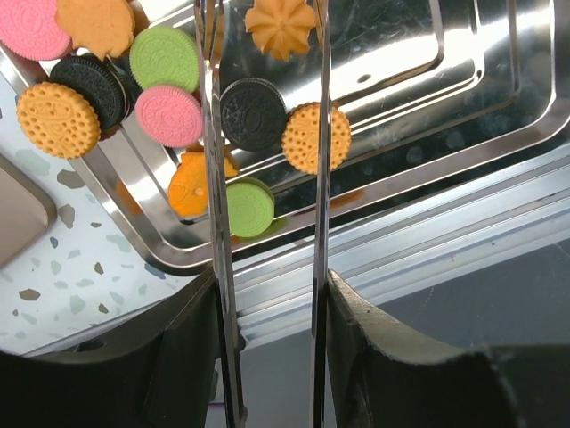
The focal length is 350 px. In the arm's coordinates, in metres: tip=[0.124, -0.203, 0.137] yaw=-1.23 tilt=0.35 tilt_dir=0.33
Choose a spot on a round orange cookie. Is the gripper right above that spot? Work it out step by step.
Round orange cookie: at (58, 120)
Spot straight below the gripper: (276, 169)
Gap right in the image ≈ -0.136 m
Gap up in the image ≈ 0.041 m
Image right, in the arm's axes = (cos(yaw), sin(yaw)) = (cos(-1.23), sin(-1.23)) = (0.334, -0.942)
Image up, in the arm's axes = (-sin(yaw), cos(yaw)) = (0.942, 0.334)
Move = gap right · image right + gap up · image up = -0.136 · (0.334, -0.942) + 0.041 · (0.942, 0.334) = (-0.007, 0.142) m
New position = tip + move = (0.124, -0.203) + (-0.007, 0.142) = (0.117, -0.061) m
Length of the move = √((-0.007)² + 0.142²) = 0.142 m
Lined up (within 0.02 m)? 0.142 ≥ 0.02, so no
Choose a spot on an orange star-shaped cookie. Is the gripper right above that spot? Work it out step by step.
Orange star-shaped cookie: at (280, 26)
Spot straight below the gripper: (276, 169)
Gap right in the image ≈ 0.002 m
Gap up in the image ≈ 0.095 m
Image right, in the arm's axes = (cos(yaw), sin(yaw)) = (cos(-1.23), sin(-1.23)) = (0.334, -0.942)
Image up, in the arm's axes = (-sin(yaw), cos(yaw)) = (0.942, 0.334)
Move = gap right · image right + gap up · image up = 0.002 · (0.334, -0.942) + 0.095 · (0.942, 0.334) = (0.090, 0.030) m
New position = tip + move = (0.124, -0.203) + (0.090, 0.030) = (0.214, -0.173) m
Length of the move = √(0.090² + 0.030²) = 0.095 m
Lined up (within 0.02 m)? 0.095 ≥ 0.02, so no
